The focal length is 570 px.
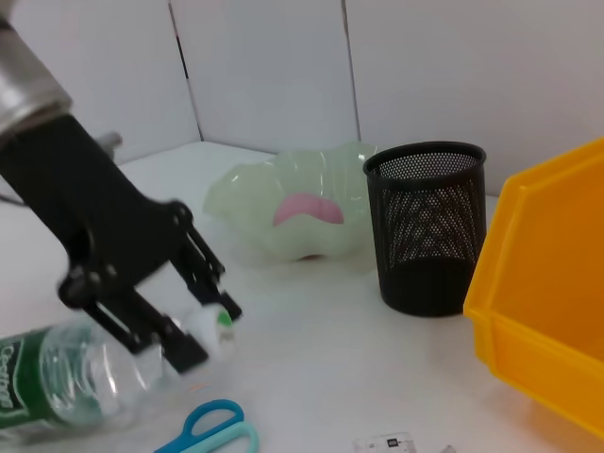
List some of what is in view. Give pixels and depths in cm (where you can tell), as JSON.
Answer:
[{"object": "black mesh pen holder", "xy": [430, 226]}, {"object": "pink peach", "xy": [306, 209], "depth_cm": 49.8}, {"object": "green fruit plate", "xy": [246, 194], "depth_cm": 59.6}]

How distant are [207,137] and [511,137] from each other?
0.589 meters

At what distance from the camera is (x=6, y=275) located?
584mm

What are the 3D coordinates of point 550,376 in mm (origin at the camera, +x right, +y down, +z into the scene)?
(111, 68, 264)

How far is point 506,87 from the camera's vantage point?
53.2 cm

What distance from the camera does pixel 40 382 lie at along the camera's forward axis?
300 millimetres

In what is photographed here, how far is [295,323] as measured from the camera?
16.57 inches

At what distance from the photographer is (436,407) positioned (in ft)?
1.052

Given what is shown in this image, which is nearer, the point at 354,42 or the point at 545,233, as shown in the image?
the point at 545,233

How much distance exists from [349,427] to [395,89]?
1.374ft

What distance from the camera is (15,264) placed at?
605 mm

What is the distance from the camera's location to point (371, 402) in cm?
33.2

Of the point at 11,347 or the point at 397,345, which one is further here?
the point at 397,345

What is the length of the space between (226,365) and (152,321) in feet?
0.367

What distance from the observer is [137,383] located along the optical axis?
307 millimetres

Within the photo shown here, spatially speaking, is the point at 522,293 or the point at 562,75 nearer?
the point at 522,293

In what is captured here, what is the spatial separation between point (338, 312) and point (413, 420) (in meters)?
0.123

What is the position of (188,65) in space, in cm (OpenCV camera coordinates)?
(-20.0, -27.1, 95.7)
